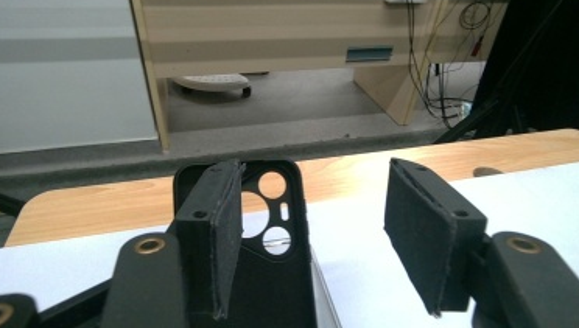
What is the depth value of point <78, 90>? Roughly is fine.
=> That's 46 inches.
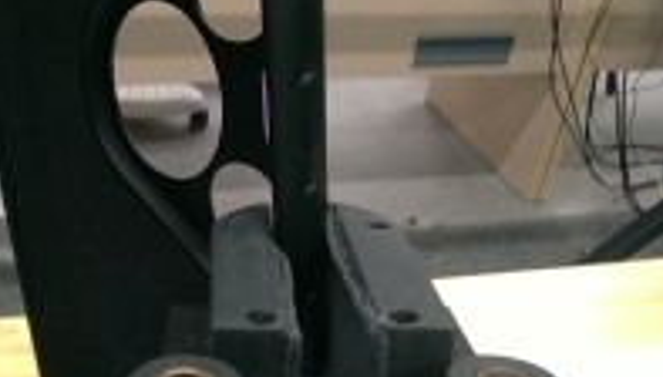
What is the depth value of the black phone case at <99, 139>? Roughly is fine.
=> That's 5 inches.
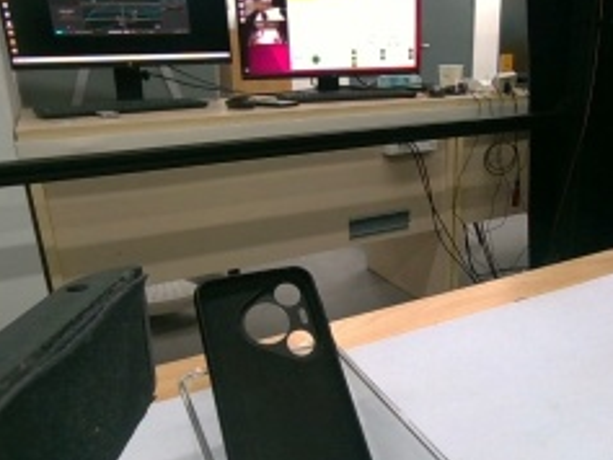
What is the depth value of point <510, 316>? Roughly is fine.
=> That's 21 inches.
